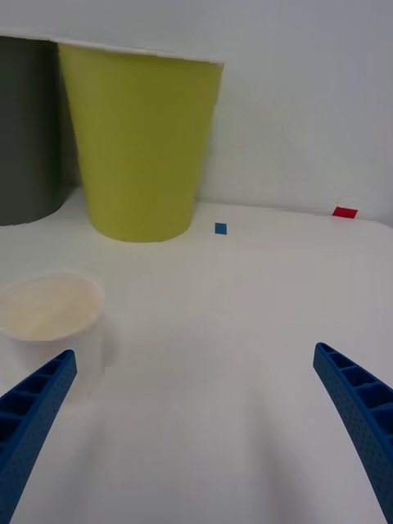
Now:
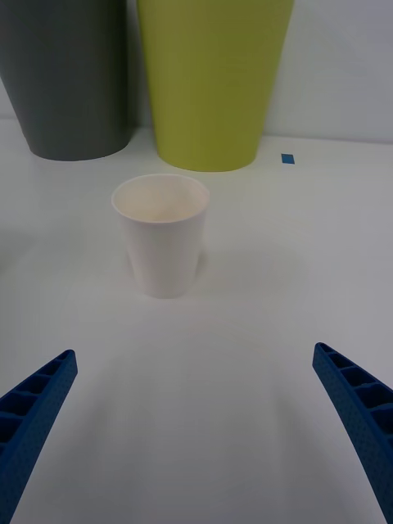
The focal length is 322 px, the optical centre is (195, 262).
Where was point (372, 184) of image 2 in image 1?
[298, 258]
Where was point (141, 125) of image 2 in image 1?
[78, 185]
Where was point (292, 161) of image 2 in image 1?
[225, 231]
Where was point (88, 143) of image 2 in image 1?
[13, 209]
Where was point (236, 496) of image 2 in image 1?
out of view
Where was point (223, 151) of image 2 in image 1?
[154, 222]
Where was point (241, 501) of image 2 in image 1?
out of view
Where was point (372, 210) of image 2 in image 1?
[296, 288]
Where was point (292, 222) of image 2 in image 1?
[217, 302]
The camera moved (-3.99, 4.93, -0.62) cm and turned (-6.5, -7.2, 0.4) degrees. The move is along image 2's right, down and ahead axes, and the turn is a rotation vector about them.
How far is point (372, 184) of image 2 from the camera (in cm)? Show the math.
Match in image 1: (298, 258)
Lens distortion: small
Corrected for the turn = (298, 258) rotated by (6.5, 7.2, -0.4) degrees = (346, 219)
Shift in y = 219 − 184 = 35 px
Pixels from centre = 219 − 262 = -43 px
Depth = (focal length × move down − pixels from centre × move ahead) / shift = (322 × 4.93 − (-43) × (-0.62)) / 35 = (1587.46 − 26.66) / 35 = 1560.8 / 35 = 44.6 cm
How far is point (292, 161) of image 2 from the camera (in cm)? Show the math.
Match in image 1: (225, 231)
Lens distortion: small
Corrected for the turn = (225, 231) rotated by (6.5, 7.2, -0.4) degrees = (267, 192)
Shift in y = 192 − 161 = 31 px
Pixels from centre = 192 − 262 = -70 px
Depth = (focal length × move down − pixels from centre × move ahead) / shift = (322 × 4.93 − (-70) × (-0.62)) / 31 = (1587.46 − 43.4) / 31 = 1544.06 / 31 = 49.8 cm
